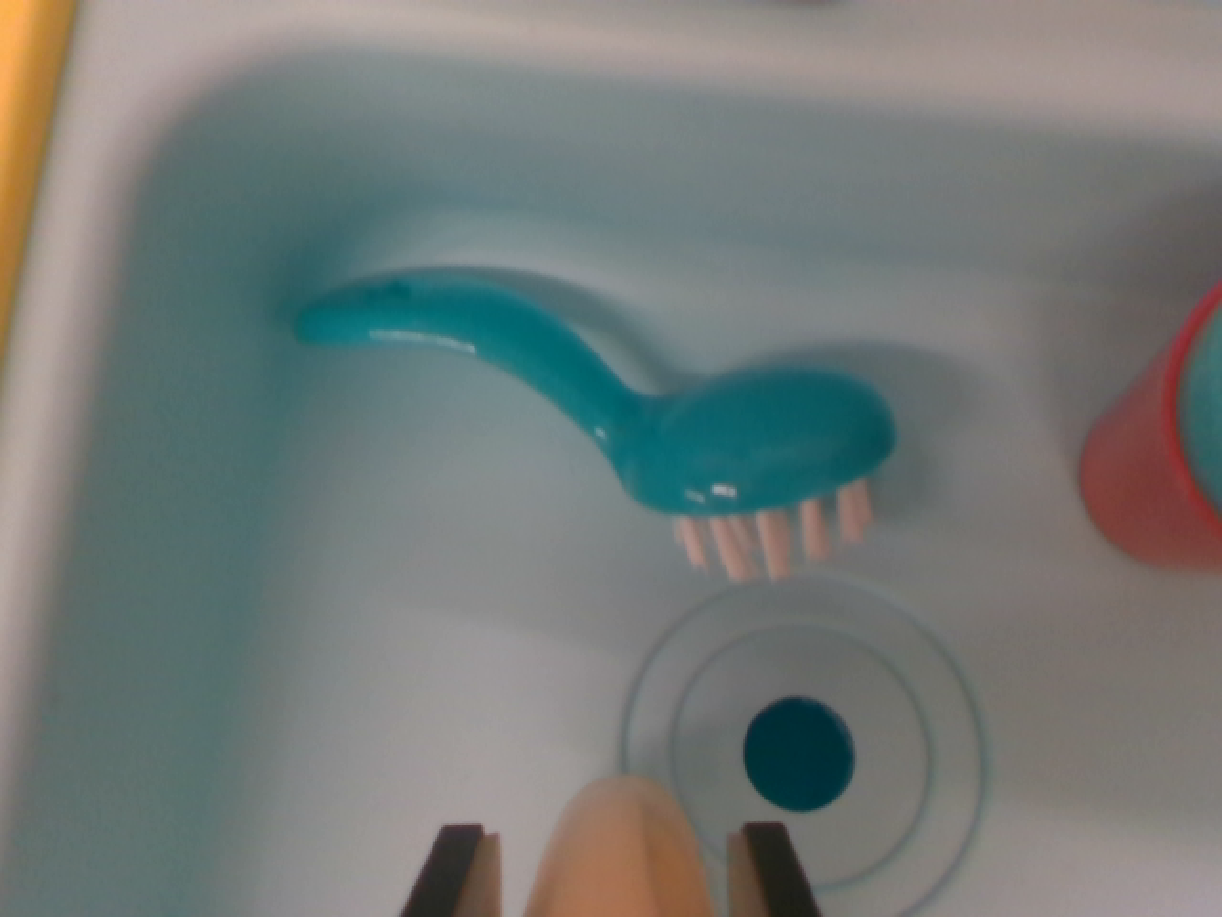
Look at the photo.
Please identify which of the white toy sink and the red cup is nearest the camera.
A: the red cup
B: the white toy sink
A: the red cup
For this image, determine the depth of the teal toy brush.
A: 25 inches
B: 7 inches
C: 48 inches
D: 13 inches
B: 7 inches
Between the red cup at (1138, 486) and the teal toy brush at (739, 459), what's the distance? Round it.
2 inches
